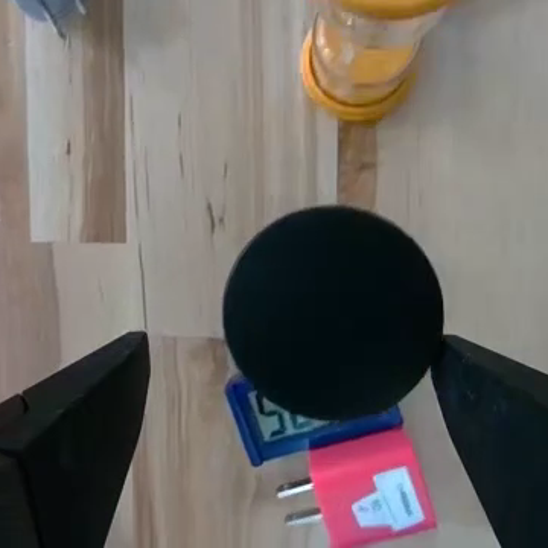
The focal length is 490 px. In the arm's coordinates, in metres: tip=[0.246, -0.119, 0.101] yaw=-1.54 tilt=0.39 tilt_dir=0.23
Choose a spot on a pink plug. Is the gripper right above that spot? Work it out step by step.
Pink plug: pixel (366, 487)
Spot straight below the gripper: (290, 364)
Offset right in the image ~ 0.027 m
Offset up in the image ~ -0.052 m
Image right, in the arm's axes = (cos(yaw), sin(yaw)) = (cos(-1.54), sin(-1.54)) = (0.031, -1.000)
Image up, in the arm's axes = (-sin(yaw), cos(yaw)) = (1.000, 0.031)
Move = offset right * image right + offset up * image up = 0.027 * (0.031, -1.000) + (-0.052) * (1.000, 0.031) = (-0.051, -0.029) m
Goal = tip + move = (0.246, -0.119) + (-0.051, -0.029) = (0.195, -0.148) m
Length of the move = sqrt((-0.051)**2 + (-0.029)**2) = 0.059 m
Lined up (within 0.02 m)? 0.059 >= 0.02, so no
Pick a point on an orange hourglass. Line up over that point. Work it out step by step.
Orange hourglass: pixel (366, 55)
Spot straight below the gripper: (290, 364)
Offset right in the image ~ 0.022 m
Offset up in the image ~ 0.082 m
Image right, in the arm's axes = (cos(yaw), sin(yaw)) = (cos(-1.54), sin(-1.54)) = (0.031, -1.000)
Image up, in the arm's axes = (-sin(yaw), cos(yaw)) = (1.000, 0.031)
Move = offset right * image right + offset up * image up = 0.022 * (0.031, -1.000) + 0.082 * (1.000, 0.031) = (0.083, -0.019) m
Goal = tip + move = (0.246, -0.119) + (0.083, -0.019) = (0.329, -0.138) m
Length of the move = sqrt(0.083**2 + (-0.019)**2) = 0.085 m
Already lined up (within 0.02 m)? 0.085 >= 0.02, so no
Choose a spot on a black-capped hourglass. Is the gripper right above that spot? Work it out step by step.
Black-capped hourglass: pixel (331, 311)
Spot straight below the gripper: (290, 364)
Offset right in the image ~ 0.008 m
Offset up in the image ~ 0.012 m
Image right, in the arm's axes = (cos(yaw), sin(yaw)) = (cos(-1.54), sin(-1.54)) = (0.031, -1.000)
Image up, in the arm's axes = (-sin(yaw), cos(yaw)) = (1.000, 0.031)
Move = offset right * image right + offset up * image up = 0.008 * (0.031, -1.000) + 0.012 * (1.000, 0.031) = (0.012, -0.008) m
Goal = tip + move = (0.246, -0.119) + (0.012, -0.008) = (0.258, -0.127) m
Length of the move = sqrt(0.012**2 + (-0.008)**2) = 0.014 m
Lined up (within 0.02 m)? 0.014 < 0.02, so yes
